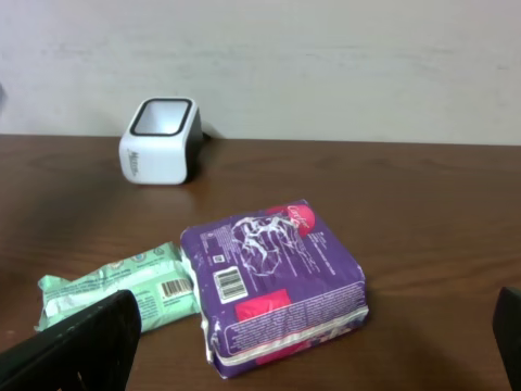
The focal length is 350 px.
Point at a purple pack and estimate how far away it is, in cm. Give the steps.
Location: (279, 281)
Edge pixels: (201, 304), (356, 264)
Size in the image = √((356 - 201)² + (304 - 264)²) = 160 px
True size ≈ 11.2 cm
Depth = focal length × true size / size in the image = 350 × 11.2 / 160 = 24.5 cm
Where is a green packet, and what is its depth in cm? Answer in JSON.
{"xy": [152, 273], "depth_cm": 28.5}
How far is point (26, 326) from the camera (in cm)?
28.3
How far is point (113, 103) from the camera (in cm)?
57.7
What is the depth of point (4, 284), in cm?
32.2
